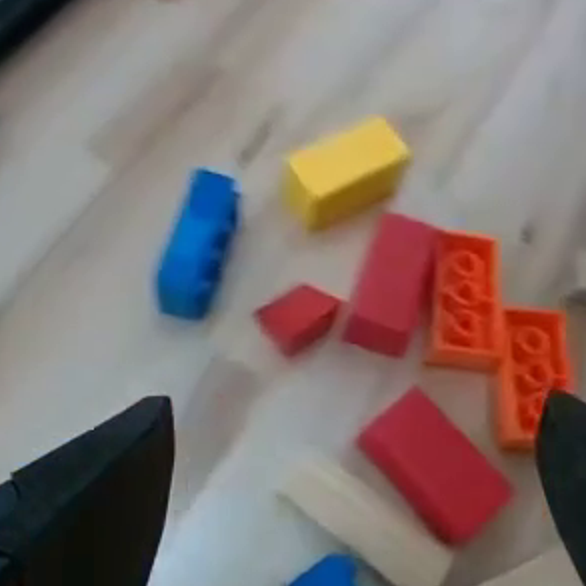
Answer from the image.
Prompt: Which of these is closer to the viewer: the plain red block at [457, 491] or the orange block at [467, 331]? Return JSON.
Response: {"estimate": "plain red block"}

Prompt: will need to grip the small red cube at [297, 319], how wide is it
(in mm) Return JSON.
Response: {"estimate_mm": 35}

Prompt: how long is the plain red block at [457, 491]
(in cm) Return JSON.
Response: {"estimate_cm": 6.1}

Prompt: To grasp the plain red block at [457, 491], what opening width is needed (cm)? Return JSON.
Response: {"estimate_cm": 3.5}

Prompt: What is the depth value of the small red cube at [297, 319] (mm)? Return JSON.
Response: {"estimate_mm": 304}

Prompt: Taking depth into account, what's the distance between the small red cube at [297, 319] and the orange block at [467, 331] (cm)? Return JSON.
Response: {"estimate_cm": 8.2}

